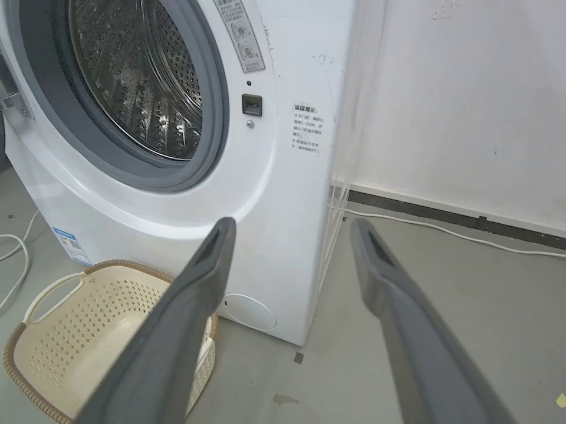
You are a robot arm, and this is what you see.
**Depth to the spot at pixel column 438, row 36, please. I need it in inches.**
24.8

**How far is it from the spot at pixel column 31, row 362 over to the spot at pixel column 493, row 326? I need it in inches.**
35.4

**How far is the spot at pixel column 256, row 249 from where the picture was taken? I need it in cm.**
42.9

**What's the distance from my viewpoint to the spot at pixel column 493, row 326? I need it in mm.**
630

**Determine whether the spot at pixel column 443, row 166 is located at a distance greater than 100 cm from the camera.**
no

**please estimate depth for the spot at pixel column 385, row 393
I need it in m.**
0.530

